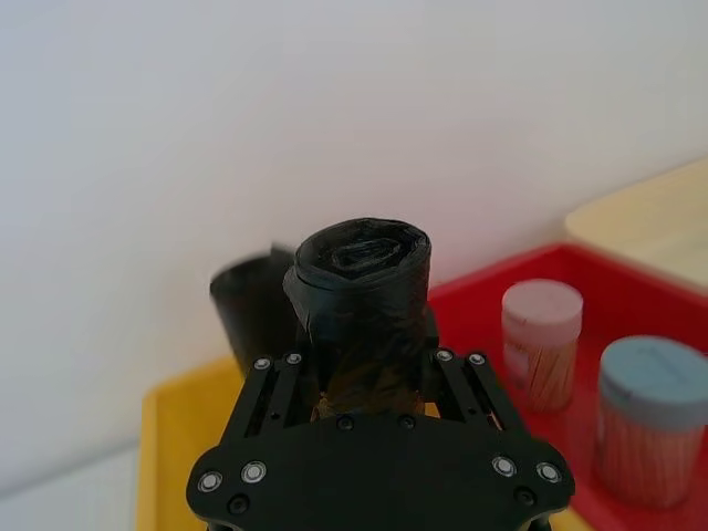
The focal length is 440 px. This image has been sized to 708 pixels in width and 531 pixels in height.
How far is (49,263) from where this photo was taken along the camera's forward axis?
27.0cm

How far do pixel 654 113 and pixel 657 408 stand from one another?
32.9 cm

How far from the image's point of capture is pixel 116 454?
0.351 m

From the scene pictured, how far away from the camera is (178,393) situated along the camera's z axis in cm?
31.2

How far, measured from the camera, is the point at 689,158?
46.8 cm

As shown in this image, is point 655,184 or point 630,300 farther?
point 655,184

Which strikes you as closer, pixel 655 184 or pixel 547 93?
pixel 547 93

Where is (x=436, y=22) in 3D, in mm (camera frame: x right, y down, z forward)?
(56, -164, 290)

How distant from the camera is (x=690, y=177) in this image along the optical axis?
1.580 feet

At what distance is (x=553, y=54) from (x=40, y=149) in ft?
1.179

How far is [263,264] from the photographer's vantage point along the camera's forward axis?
0.227 meters

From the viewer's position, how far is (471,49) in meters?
0.310

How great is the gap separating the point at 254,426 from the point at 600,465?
224mm

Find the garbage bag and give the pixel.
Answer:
[362, 282]

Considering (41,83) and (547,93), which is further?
(547,93)

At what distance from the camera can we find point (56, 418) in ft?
1.048

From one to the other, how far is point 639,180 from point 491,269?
0.730 feet

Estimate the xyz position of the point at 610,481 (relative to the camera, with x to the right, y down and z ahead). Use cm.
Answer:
(14.9, 12.5, 25.0)
